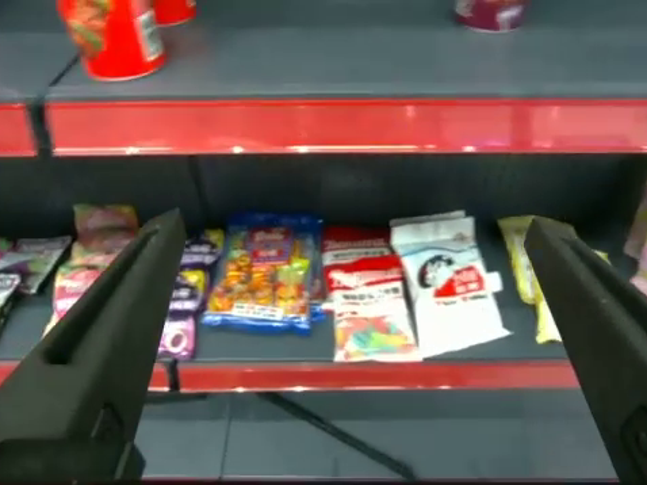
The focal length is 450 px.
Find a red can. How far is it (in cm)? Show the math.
Location: (111, 25)
Edges: (75, 40), (161, 40)
Size in the image = 161 - 75 = 86 px
Physical size ≈ 6.4 cm
Depth = focal length × physical size / size in the image = 450 × 6.4 / 86 = 33.5 cm
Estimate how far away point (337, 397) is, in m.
1.002
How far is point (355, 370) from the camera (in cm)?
63.5
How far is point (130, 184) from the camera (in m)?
0.779
